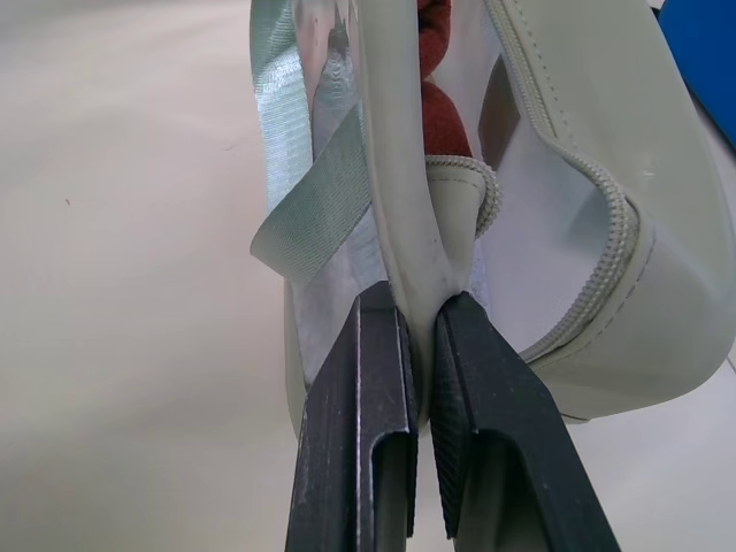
Which of the point at (x=375, y=408) and the point at (x=432, y=163) is at the front, depth-wise? Return JSON.

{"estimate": "point at (x=375, y=408)"}

what is distance of the point at (x=628, y=370) to the camera
I need it in mm. A rough figure will do. Return JSON.

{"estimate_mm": 88}

Between the point at (x=455, y=183) and the point at (x=475, y=375), what's closest to the camera? Return JSON.

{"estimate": "point at (x=475, y=375)"}

Tell me if the point at (x=602, y=515) is nearer to the camera than 90mm. Return JSON.

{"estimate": true}

Quick one: depth of the point at (x=391, y=361) in mm? A rough figure will do. Return JSON.

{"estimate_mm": 66}

